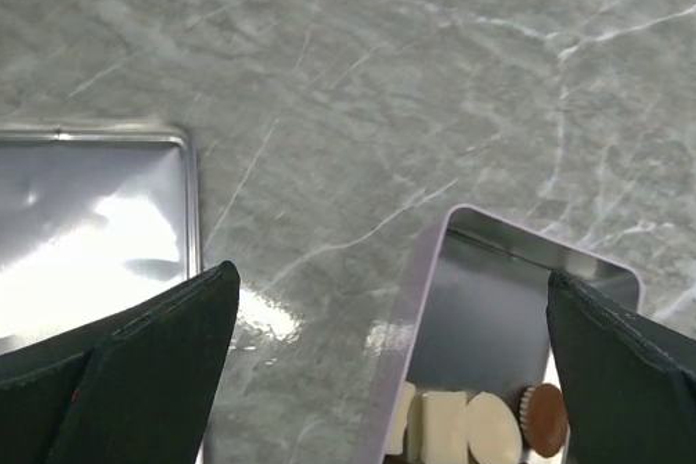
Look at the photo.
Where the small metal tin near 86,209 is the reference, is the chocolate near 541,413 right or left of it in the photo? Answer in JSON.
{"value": "right"}
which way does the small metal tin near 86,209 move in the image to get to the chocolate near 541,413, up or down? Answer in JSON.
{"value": "down"}
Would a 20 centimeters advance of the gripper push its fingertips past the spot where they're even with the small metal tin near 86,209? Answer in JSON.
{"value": true}
